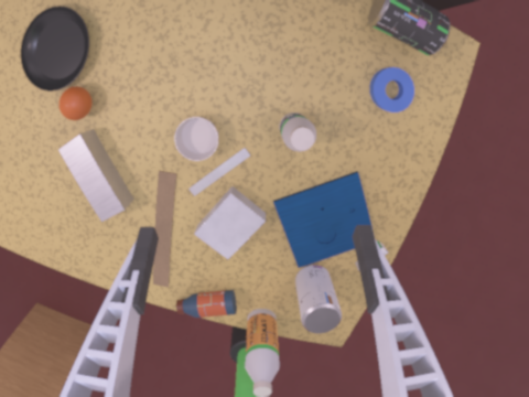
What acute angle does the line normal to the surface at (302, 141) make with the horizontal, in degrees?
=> 90°.
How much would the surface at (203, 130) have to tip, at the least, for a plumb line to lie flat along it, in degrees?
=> 90°.
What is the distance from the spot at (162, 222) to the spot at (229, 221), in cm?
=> 12.9cm.
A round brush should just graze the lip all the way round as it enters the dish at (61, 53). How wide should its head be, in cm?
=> 14.4cm.
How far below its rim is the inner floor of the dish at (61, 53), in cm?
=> 2.0cm.
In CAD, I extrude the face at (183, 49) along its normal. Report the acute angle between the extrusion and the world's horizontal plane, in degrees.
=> 90°.
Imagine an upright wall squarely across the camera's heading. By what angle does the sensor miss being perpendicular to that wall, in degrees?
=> 21°.
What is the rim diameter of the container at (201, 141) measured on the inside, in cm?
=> 6.5cm.
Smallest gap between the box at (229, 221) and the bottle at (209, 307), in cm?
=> 8.0cm.
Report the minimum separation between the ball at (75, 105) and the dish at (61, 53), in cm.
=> 0.7cm.
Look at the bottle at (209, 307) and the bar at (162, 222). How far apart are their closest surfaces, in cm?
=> 3.0cm.
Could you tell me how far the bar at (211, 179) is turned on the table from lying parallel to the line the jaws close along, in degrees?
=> 36°.
